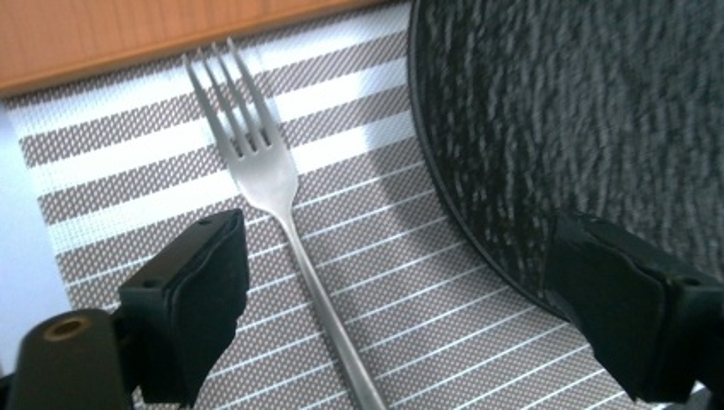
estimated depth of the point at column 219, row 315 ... 7.9 centimetres
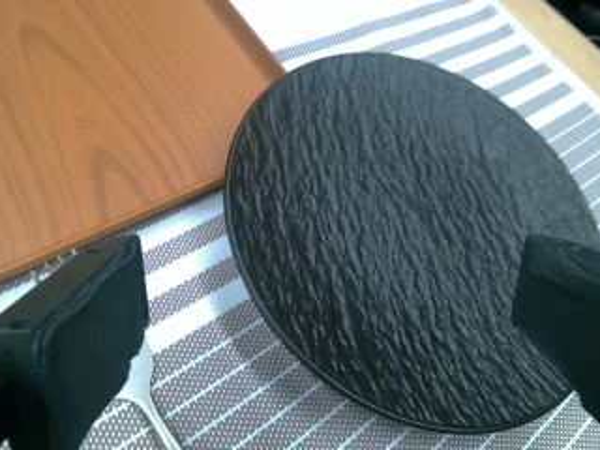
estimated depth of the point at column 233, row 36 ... 26.5 centimetres
